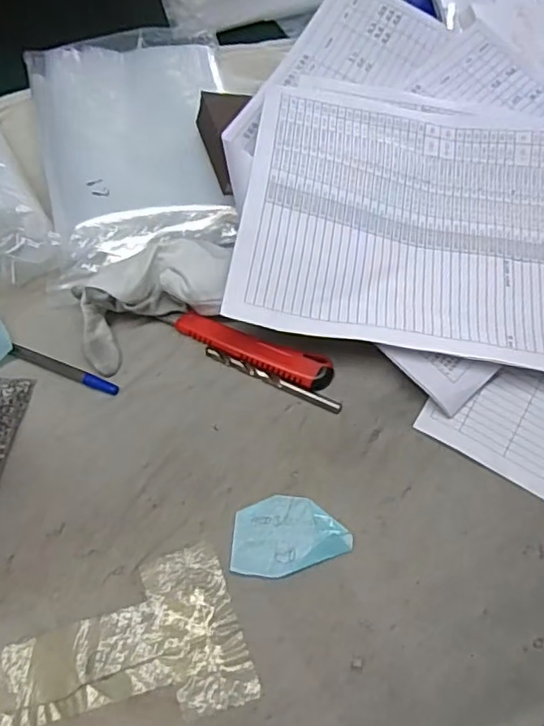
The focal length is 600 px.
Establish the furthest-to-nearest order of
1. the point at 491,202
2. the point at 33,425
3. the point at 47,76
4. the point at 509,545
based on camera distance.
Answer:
the point at 47,76 > the point at 491,202 > the point at 33,425 > the point at 509,545

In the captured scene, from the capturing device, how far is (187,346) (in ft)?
1.378

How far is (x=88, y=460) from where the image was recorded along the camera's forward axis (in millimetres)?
385

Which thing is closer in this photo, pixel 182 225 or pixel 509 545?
pixel 509 545

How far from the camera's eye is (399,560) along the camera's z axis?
0.354m

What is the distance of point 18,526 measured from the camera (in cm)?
36.6

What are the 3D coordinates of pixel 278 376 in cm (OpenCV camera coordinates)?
(0.5, 0.9, 40.4)

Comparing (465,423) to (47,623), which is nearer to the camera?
(47,623)

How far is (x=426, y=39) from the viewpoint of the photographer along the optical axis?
20.16 inches

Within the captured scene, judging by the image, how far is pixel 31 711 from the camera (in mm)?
318

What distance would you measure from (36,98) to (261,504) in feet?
1.253

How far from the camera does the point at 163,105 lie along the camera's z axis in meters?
0.493

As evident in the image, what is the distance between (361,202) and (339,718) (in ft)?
1.065

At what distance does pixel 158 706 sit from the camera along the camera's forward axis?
319mm

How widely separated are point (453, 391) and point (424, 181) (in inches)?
6.33

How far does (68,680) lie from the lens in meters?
0.323

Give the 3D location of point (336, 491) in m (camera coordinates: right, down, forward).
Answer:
(0.040, 0.080, 0.372)

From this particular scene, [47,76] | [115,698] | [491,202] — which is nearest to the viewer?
[115,698]

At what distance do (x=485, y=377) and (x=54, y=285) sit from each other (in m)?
0.308

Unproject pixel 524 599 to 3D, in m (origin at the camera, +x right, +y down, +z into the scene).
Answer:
(0.147, 0.137, 0.343)

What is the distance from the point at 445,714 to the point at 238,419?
20.6 cm

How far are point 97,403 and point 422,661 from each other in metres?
0.255

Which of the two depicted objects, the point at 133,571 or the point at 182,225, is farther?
the point at 182,225
